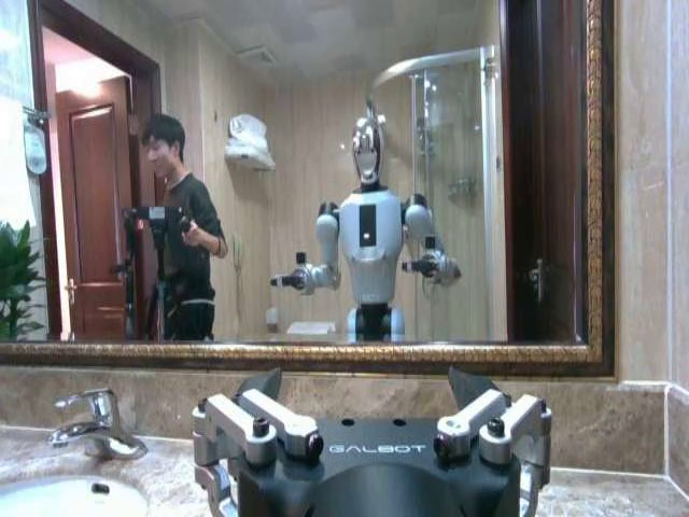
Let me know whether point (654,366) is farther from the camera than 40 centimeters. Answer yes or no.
Yes
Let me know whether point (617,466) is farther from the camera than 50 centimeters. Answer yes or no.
Yes
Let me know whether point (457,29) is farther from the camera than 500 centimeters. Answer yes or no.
No
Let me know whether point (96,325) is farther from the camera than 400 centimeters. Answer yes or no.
No
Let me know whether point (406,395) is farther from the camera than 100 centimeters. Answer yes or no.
No
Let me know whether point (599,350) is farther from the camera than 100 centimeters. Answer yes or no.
No
